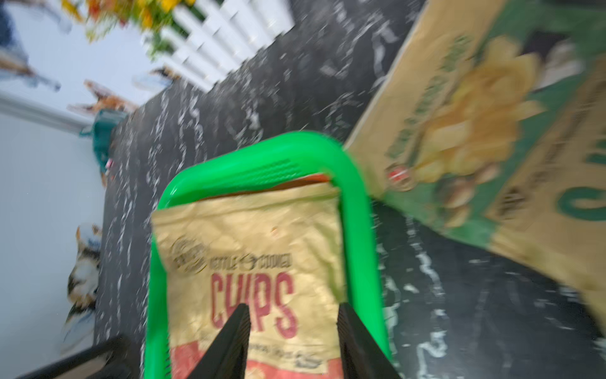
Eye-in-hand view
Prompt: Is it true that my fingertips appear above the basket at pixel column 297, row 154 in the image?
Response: No.

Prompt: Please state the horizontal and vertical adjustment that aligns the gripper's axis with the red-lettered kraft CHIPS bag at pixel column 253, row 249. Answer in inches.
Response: You'd move 1.8 in to the left and 2.6 in down.

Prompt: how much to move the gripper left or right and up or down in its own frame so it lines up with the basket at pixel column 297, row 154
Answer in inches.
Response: To center the basket at pixel column 297, row 154 on the tool axis, the gripper moves 0.1 in to the right and 1.1 in up.

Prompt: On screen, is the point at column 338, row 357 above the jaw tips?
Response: No.

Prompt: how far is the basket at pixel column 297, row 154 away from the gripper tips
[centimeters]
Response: About 13.1 cm straight-line.

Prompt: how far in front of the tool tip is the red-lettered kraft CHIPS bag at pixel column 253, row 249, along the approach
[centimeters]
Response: 11.8 cm along the approach axis.

